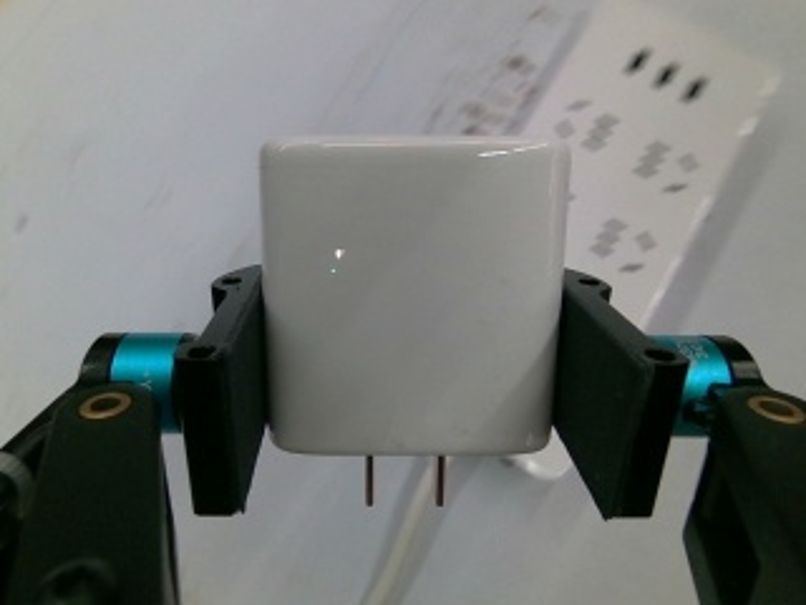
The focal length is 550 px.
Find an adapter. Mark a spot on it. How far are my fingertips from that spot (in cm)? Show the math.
Where the fingertips would meet: pixel (402, 338), depth ≈ 11.4 cm
Adapter: pixel (411, 223), depth ≈ 8.7 cm
Forward = object depth - fingertip depth = 8.7 - 11.4 = -2.7 cm
Right of the fingertips ≈ -0.1 cm
Down from the fingertips ≈ -2.0 cm
Straight-line distance = √(forward² + right² + down²) = √((-2.7)² + (-0.1)² + (-2.0)²) = 3.4 cm
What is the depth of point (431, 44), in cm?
28.7
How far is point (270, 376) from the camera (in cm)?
9.7
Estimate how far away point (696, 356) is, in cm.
8.1
